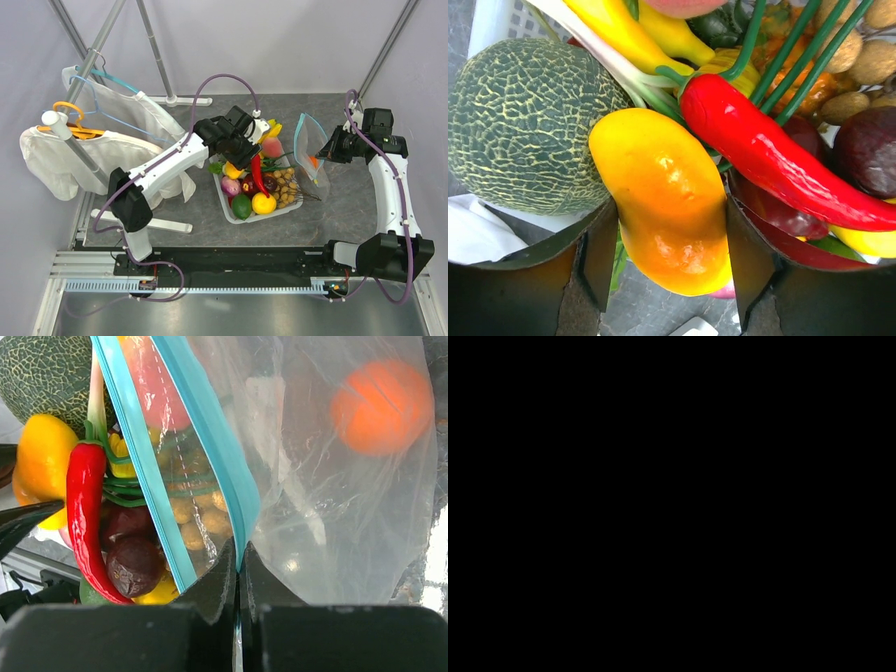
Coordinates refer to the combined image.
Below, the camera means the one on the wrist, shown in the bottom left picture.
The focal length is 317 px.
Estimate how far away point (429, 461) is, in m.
0.286
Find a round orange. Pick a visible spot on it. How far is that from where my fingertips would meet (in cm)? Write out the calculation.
Where the fingertips would meet: pixel (239, 547), depth: about 14.9 cm
Round orange: pixel (383, 405), depth: about 28.5 cm
Forward = object depth - fingertip depth = 28.5 - 14.9 = 13.6 cm
Right of the fingertips: about 12.8 cm
Down from the fingertips: about -10.9 cm
Straight-line distance = sqrt(forward^2 + right^2 + down^2) = sqrt(13.6^2 + 12.8^2 + (-10.9)^2) = 21.6 cm
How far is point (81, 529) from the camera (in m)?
0.271
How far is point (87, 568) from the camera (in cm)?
27.8
